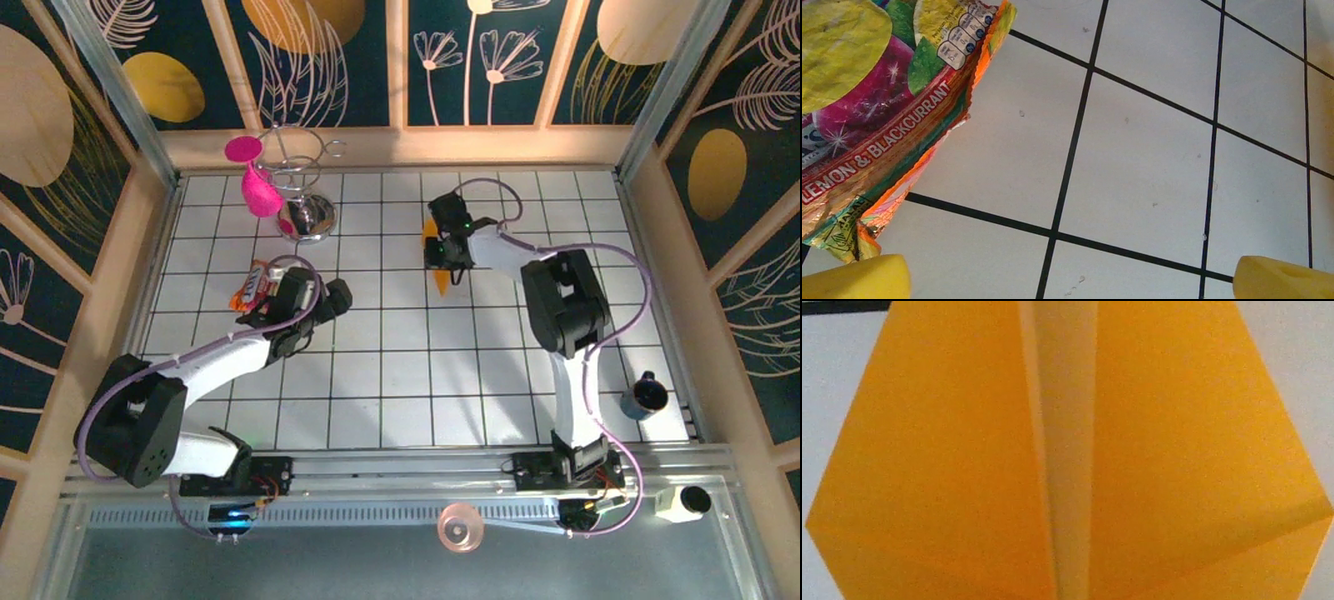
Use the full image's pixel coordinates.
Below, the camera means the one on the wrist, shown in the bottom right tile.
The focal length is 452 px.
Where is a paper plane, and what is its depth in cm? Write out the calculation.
Pixel: (1179, 465)
Edges: (855, 397), (1307, 576)
Size in the image = sqrt((1307 - 855)^2 + (576 - 397)^2) = 486 px
True size ≈ 10.0 cm
Depth = focal length * true size / size in the image = 452 * 10.0 / 486 = 9.3 cm
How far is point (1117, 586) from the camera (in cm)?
8.7
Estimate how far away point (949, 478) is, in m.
0.089
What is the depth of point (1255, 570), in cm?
9.0
